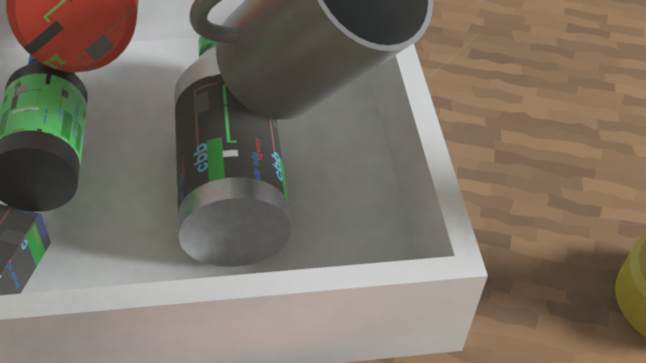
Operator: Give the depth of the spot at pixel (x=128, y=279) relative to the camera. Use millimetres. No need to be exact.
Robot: Roughly 493mm from the viewpoint.
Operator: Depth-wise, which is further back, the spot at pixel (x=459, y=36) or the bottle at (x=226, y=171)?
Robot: The spot at pixel (x=459, y=36) sits farther back.
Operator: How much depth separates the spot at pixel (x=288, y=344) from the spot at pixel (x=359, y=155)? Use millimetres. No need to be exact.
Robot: Roughly 124mm.
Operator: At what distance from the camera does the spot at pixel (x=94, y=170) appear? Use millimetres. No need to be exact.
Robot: Close to 547mm.
